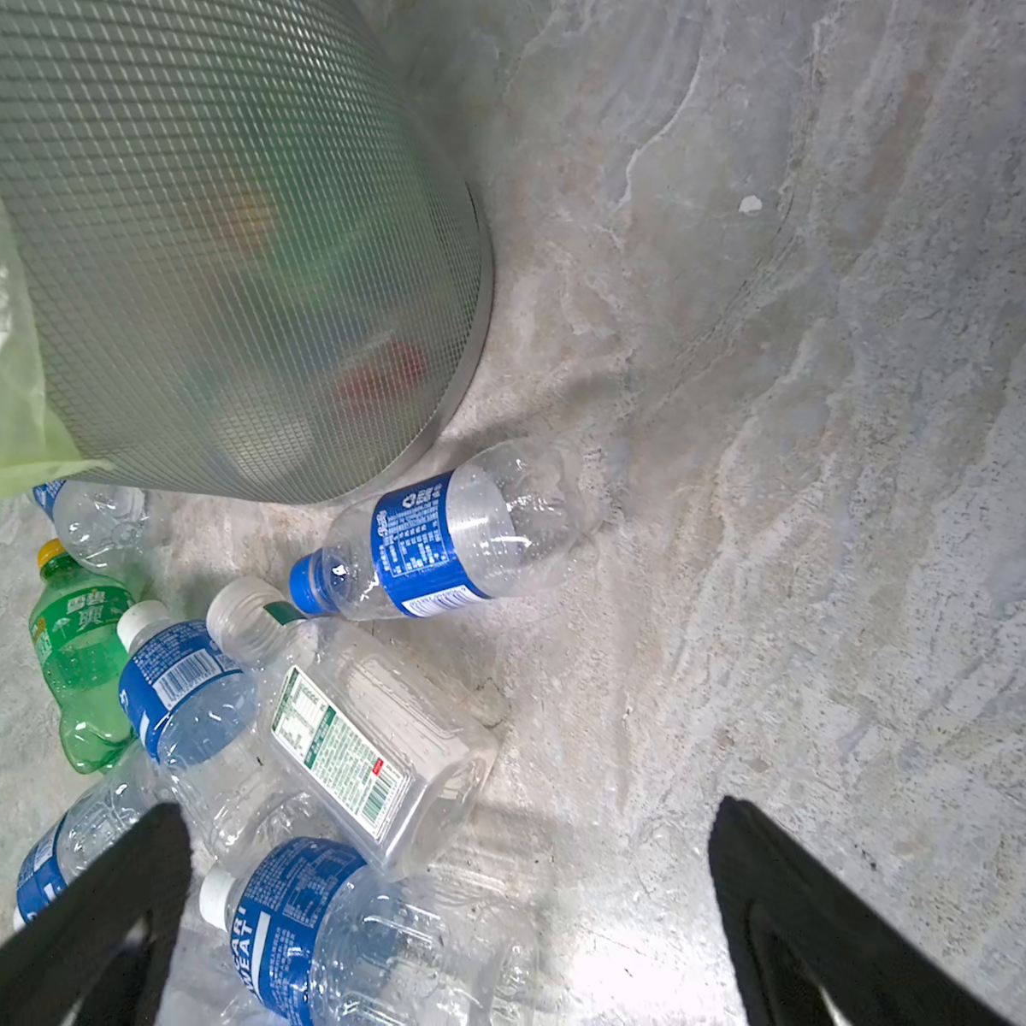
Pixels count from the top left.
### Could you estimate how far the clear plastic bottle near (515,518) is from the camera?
0.226 meters

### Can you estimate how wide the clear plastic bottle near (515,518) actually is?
0.052 meters

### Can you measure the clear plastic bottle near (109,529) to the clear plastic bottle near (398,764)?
0.258 meters

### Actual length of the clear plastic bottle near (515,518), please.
0.148 meters

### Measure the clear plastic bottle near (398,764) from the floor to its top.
0.060 meters

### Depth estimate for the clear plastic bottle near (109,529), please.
0.370 meters

